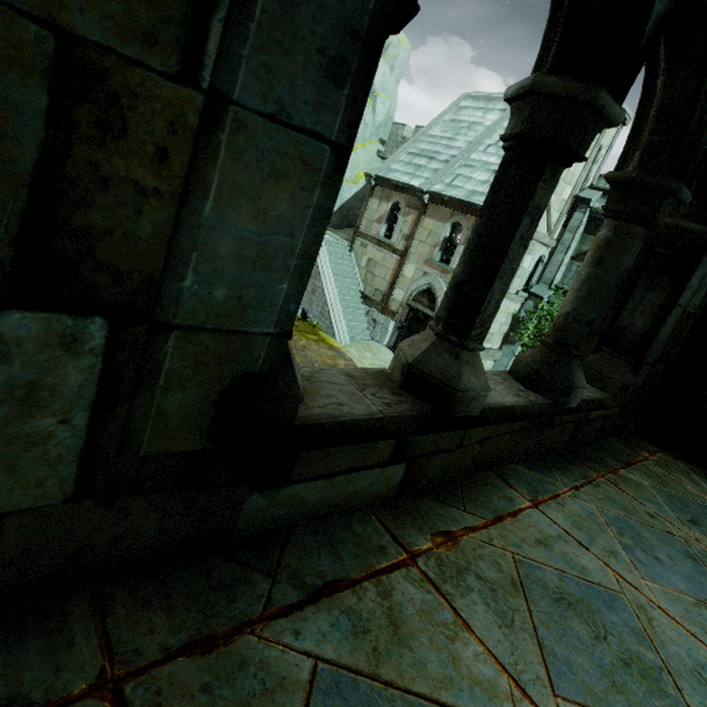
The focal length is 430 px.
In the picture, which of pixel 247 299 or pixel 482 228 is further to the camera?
pixel 482 228

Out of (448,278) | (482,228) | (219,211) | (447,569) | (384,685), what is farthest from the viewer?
(448,278)

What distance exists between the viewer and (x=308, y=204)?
2.94ft

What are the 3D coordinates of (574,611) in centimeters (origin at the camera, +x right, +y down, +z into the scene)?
(73, 85, 151)

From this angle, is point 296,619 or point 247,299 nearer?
point 247,299

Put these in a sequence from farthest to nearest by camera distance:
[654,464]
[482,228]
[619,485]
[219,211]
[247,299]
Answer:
[654,464] > [619,485] > [482,228] > [247,299] > [219,211]

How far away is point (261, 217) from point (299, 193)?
96mm

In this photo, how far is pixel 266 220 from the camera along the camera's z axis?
86 centimetres

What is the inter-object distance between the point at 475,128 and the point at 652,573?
22.8 meters

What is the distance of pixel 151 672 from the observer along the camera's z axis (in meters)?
0.92

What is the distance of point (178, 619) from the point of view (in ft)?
3.37

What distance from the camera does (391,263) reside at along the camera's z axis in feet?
69.3

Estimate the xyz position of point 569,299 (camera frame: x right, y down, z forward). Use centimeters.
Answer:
(116, -30, 232)

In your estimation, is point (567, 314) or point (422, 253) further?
point (422, 253)

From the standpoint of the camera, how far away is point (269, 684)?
98 cm

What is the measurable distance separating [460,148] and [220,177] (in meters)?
22.3

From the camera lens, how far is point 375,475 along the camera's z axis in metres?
1.58

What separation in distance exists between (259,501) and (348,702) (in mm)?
499

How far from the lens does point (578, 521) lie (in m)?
2.06

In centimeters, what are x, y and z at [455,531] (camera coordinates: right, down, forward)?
(38, 65, 167)

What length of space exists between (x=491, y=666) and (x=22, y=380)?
1296 millimetres

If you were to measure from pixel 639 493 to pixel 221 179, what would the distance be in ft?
9.44

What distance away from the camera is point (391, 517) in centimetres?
161
